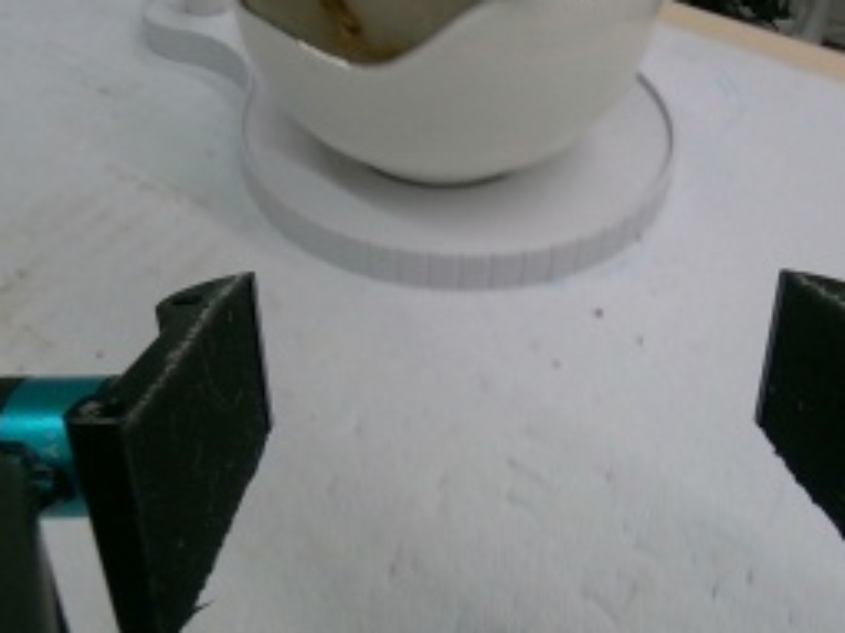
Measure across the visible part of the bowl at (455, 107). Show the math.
True size ≈ 11.0 cm
Edges: (260, 72), (634, 72)
Size in the image = 634 − 260 = 374 px
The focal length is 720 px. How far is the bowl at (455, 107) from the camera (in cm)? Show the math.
Depth = focal length × true size ÷ size in the image = 720 × 11.0 ÷ 374 = 21.2 cm
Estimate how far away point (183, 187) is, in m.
0.260
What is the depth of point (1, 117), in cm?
28.6
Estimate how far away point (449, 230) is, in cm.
22.9
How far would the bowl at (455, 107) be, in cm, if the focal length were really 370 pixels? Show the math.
Depth = focal length × true size ÷ size in the image = 370 × 11.0 ÷ 374 = 10.9 cm
